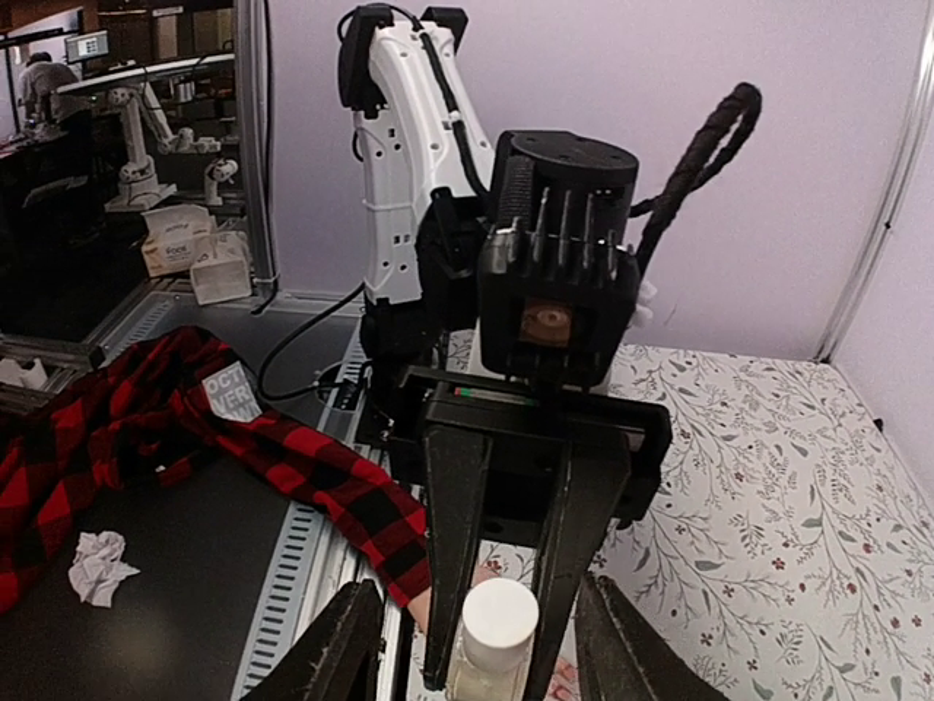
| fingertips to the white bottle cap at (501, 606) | 0.6 centimeters |
